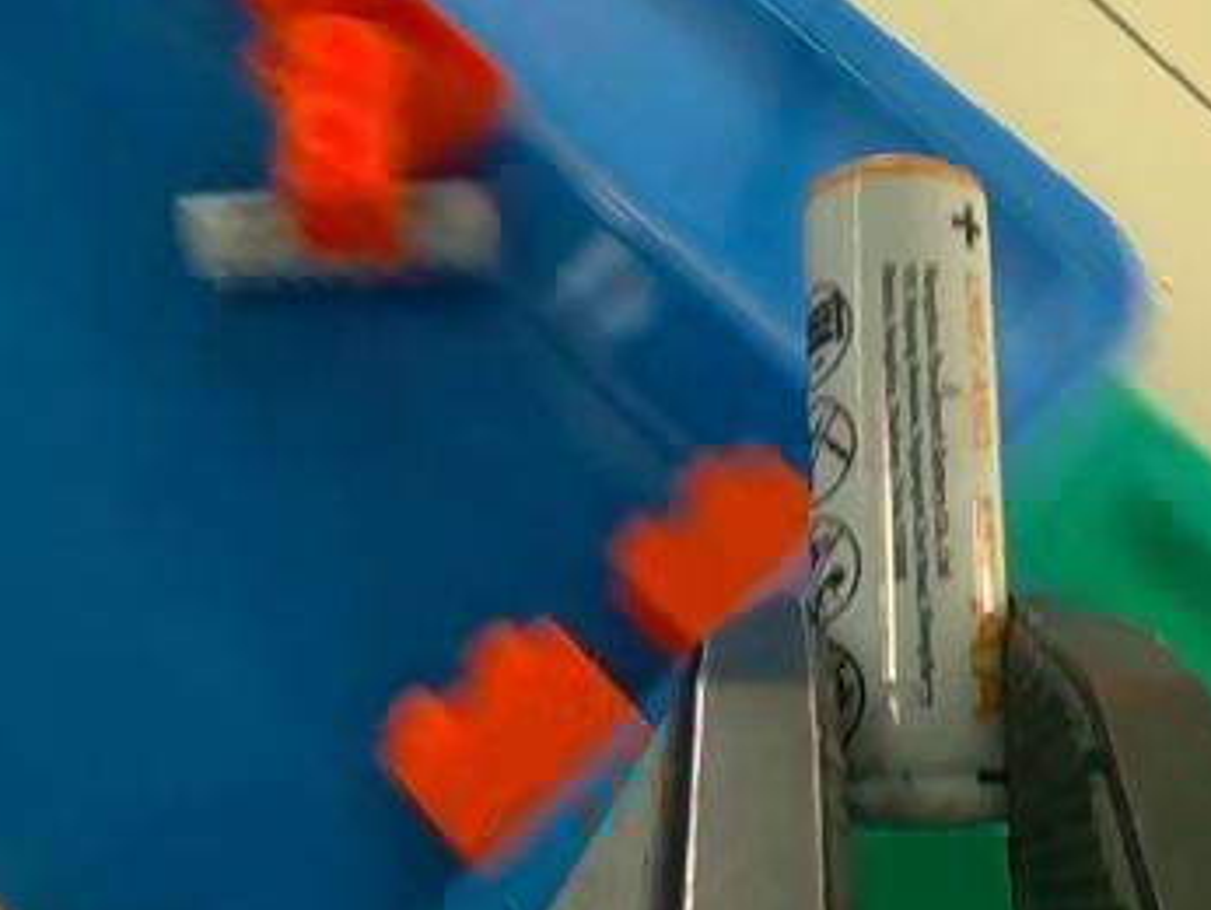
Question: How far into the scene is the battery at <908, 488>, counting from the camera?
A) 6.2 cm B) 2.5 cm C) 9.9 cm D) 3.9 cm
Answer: C

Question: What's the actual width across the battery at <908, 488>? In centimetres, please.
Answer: 1.3 cm

